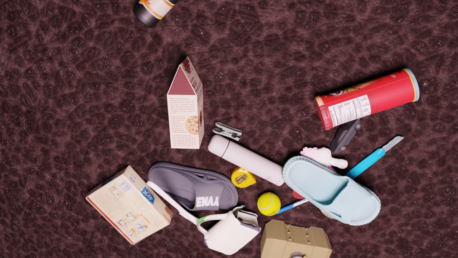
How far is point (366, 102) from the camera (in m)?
0.734
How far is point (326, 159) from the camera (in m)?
0.859
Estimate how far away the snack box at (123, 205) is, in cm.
97.0
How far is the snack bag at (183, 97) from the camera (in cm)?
80.4
